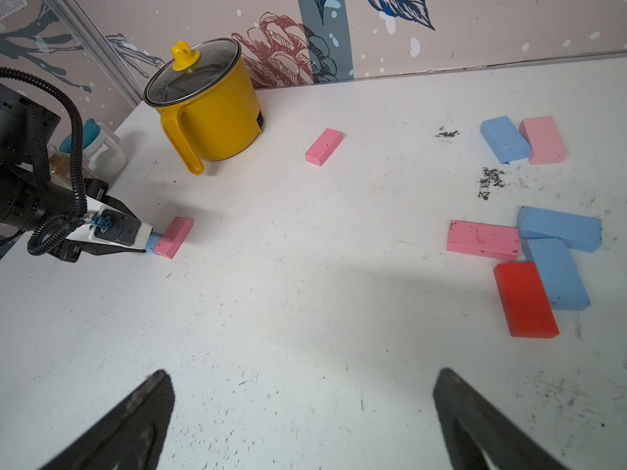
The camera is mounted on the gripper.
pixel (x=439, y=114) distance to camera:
40 centimetres
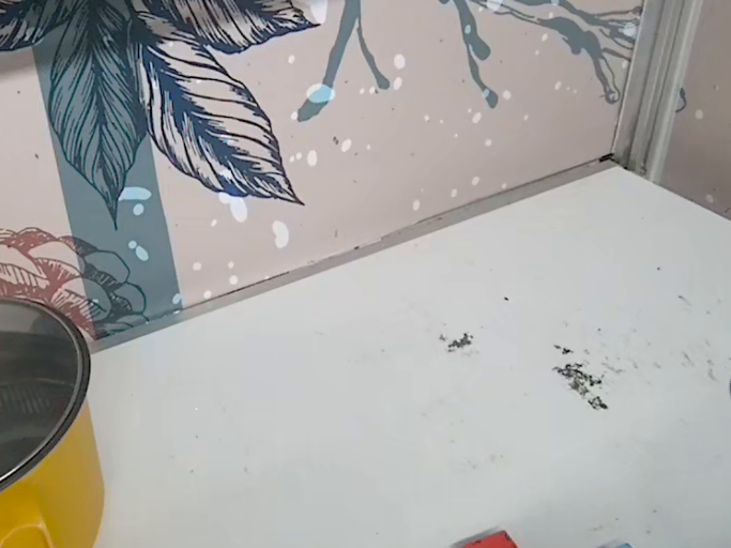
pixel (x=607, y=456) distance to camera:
55 centimetres
